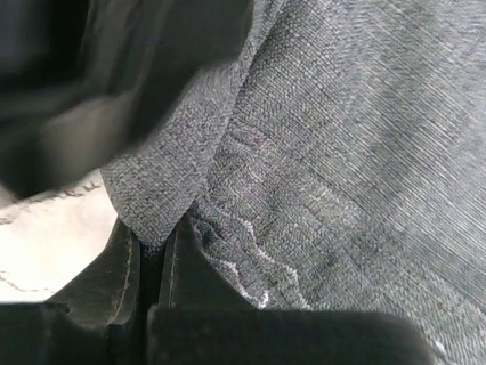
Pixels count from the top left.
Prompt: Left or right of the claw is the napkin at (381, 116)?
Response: Right

